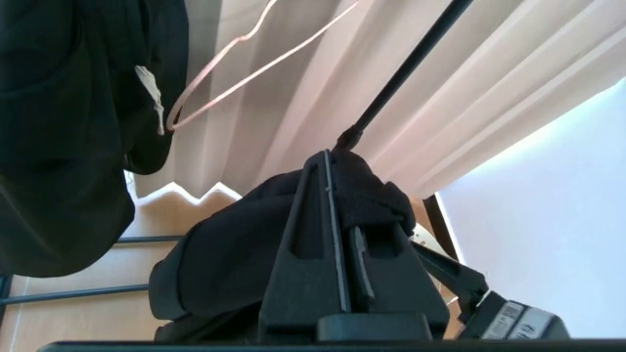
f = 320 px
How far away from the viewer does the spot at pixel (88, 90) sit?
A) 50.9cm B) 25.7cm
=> B)
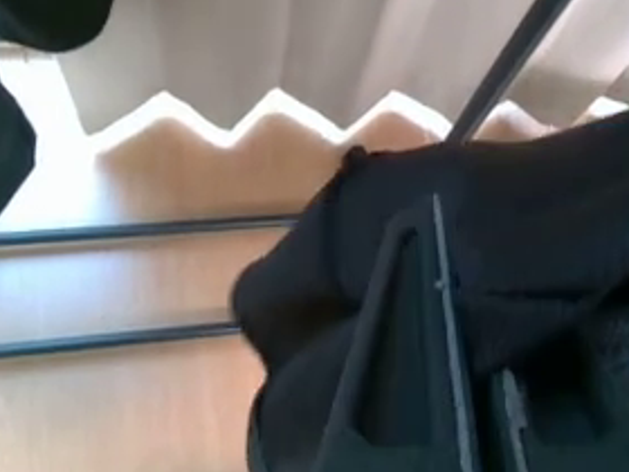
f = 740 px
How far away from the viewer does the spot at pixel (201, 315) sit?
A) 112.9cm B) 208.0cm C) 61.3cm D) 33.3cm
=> A)
